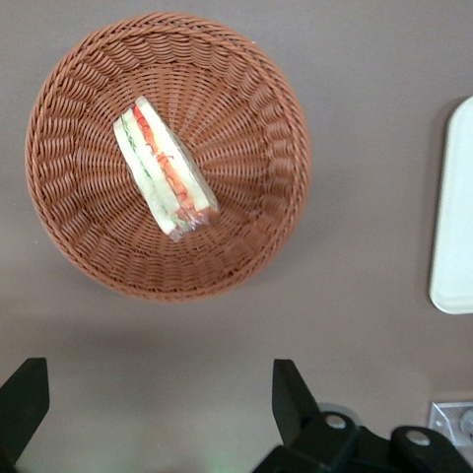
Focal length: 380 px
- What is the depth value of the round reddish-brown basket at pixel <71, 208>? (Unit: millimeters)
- ~435 mm.
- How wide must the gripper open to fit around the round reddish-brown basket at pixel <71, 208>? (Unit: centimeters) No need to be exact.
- ~29 cm.
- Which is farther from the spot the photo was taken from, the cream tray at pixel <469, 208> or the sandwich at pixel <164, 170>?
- The cream tray.
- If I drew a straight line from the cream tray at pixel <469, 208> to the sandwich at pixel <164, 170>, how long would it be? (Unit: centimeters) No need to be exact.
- ~37 cm.
